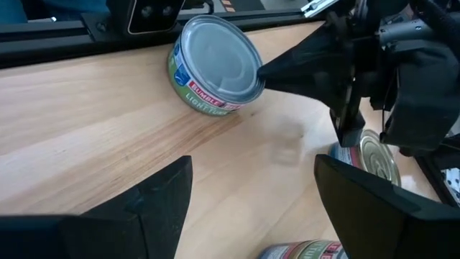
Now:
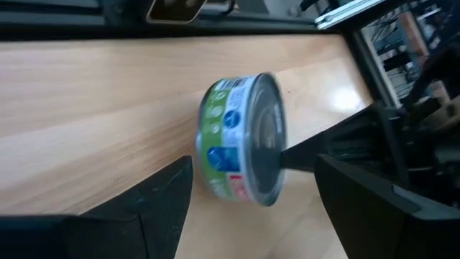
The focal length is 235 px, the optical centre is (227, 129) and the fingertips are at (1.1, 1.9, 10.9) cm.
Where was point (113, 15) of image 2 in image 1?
[98, 32]
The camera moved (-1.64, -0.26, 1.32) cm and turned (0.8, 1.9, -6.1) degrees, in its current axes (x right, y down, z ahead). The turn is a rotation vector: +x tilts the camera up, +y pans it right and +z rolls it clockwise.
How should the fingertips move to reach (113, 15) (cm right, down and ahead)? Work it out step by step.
Same point in image 1: (98, 32)
Lens distortion: small, but the point shifts too little to triangulate reliably
Depth: about 15.3 cm
Right of the camera = (x - centre x) * depth / focal length = (113 - 227) * 15.3 / 235 = -7.4 cm
Down from the camera = (y - centre y) * depth / focal length = (15 - 129) * 15.3 / 235 = -7.4 cm
Offset = (right, down, depth) - fingertips = (-7.4, -7.4, 15.3) - (1.1, 1.9, 10.9) = (-8.5, -9.3, 4.4) cm
If I closed now, would that point be between the fingertips? no
